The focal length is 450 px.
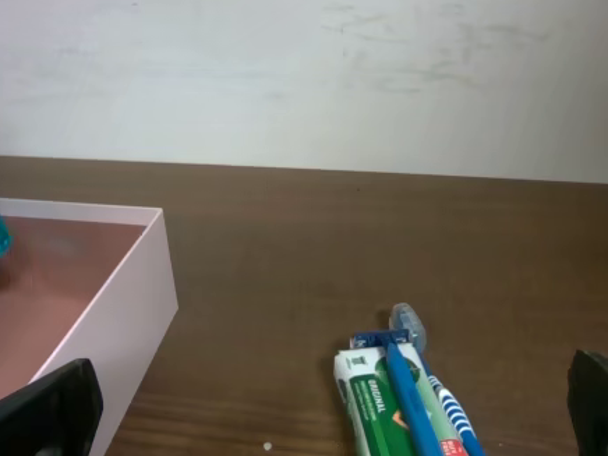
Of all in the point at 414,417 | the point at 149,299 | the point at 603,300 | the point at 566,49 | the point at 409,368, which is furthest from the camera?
the point at 566,49

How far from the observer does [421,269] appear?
42.8cm

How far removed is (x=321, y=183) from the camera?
595 millimetres

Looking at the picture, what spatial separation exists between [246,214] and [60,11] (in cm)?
33.9

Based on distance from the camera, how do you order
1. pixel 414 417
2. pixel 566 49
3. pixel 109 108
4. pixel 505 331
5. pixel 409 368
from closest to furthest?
pixel 414 417 < pixel 409 368 < pixel 505 331 < pixel 566 49 < pixel 109 108

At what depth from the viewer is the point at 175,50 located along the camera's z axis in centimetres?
56.2

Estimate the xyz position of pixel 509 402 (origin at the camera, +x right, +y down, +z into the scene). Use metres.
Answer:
(0.137, 0.116, 0.299)

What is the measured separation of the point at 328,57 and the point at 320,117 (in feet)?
0.25

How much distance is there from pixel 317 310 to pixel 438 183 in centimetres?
30.7

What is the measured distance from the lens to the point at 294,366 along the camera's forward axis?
0.33 m

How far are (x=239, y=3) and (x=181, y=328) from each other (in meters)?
0.38

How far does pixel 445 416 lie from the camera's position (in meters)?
0.26

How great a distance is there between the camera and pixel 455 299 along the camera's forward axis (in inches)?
15.40

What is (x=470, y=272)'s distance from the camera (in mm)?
424

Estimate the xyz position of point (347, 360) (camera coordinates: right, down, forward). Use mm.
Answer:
(28, 85, 290)

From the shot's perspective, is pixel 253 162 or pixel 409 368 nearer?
pixel 409 368

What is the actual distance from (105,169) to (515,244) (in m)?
0.52

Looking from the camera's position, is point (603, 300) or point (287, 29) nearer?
point (603, 300)

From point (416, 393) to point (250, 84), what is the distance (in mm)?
444

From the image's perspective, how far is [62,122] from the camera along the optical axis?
2.044 ft

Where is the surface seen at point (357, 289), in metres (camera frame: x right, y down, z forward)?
(0.048, 0.054, 0.402)

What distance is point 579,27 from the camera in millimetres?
507

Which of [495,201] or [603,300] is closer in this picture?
[603,300]
